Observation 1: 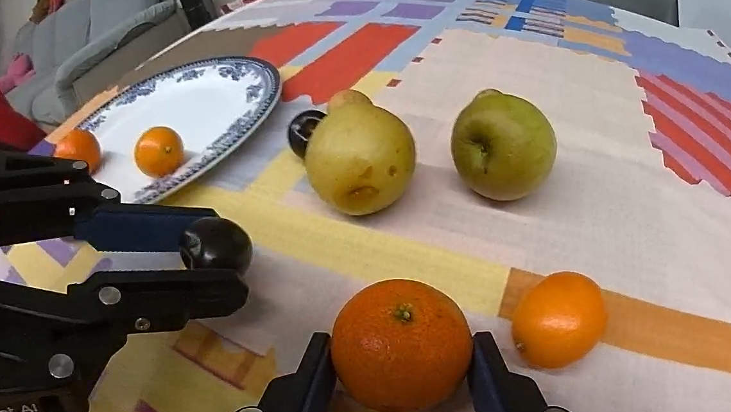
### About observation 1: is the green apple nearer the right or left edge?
right

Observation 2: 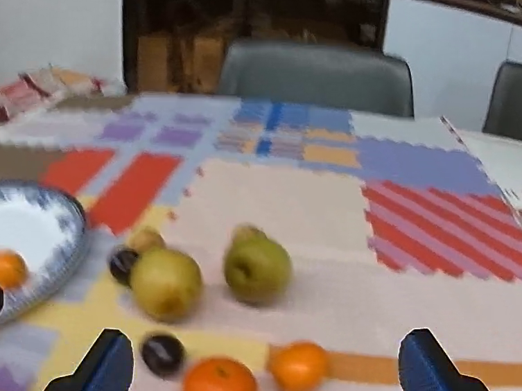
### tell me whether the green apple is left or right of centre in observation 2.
left

